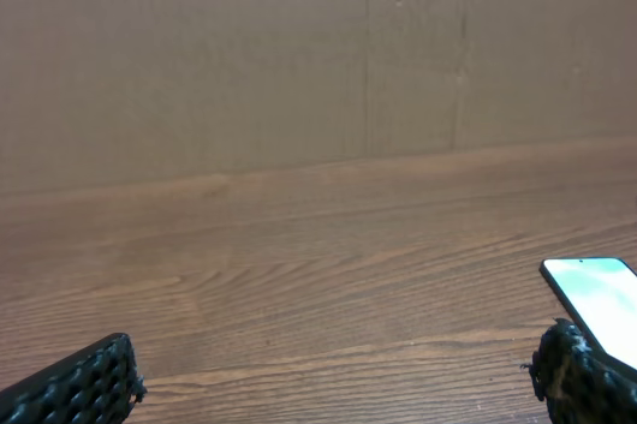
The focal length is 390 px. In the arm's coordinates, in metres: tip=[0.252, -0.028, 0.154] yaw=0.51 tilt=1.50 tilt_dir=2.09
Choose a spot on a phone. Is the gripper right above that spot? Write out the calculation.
Phone: at (627, 320)
Spot straight below the gripper: below the picture
Offset right in the picture ~ 0.231 m
Offset up in the picture ~ 0.157 m
Picture right, in the arm's axes = (cos(yaw), sin(yaw)) = (cos(0.51), sin(0.51)) = (0.873, 0.488)
Picture up, in the arm's axes = (-sin(yaw), cos(yaw)) = (-0.488, 0.873)
Move = offset right * picture right + offset up * picture up = 0.231 * (0.873, 0.488) + 0.157 * (-0.488, 0.873) = (0.125, 0.250) m
Target = tip + move = (0.252, -0.028) + (0.125, 0.250) = (0.377, 0.222) m
Distance to move = sqrt(0.125**2 + 0.250**2) = 0.280 m
Lined up (within 0.02 m)? 0.280 >= 0.02, so no
